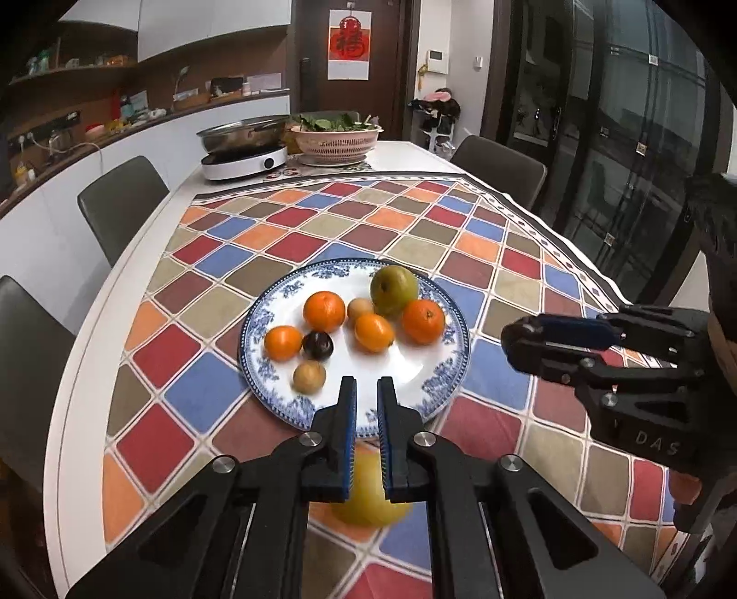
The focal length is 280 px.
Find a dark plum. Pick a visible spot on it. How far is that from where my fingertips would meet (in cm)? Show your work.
Where the fingertips would meet: at (364, 387), depth ≈ 13.1 cm
Dark plum: at (318, 346), depth ≈ 23.3 cm
Ahead = object depth − fingertip depth = 23.3 − 13.1 = 10.2 cm
Right of the fingertips ≈ -3.9 cm
Down from the fingertips ≈ -0.8 cm
Total distance = √(ahead² + right² + down²) = √(10.2² + (-3.9)² + (-0.8)²) = 10.9 cm
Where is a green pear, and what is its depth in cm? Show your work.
Location: (394, 284)
Opposite edges: (372, 280), (411, 302)
Span in the image = √((411 − 372)² + (302 − 280)²) = 45 px
Actual span ≈ 4.4 cm
Depth = focal length × actual span / span in the image = 280 × 4.4 / 45 = 27.4 cm
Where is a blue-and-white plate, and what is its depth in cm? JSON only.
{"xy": [417, 368], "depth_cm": 24.4}
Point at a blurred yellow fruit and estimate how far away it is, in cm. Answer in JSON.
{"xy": [368, 497], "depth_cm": 13.7}
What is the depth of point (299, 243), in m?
0.392
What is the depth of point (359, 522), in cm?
13.5
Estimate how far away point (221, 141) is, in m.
0.545
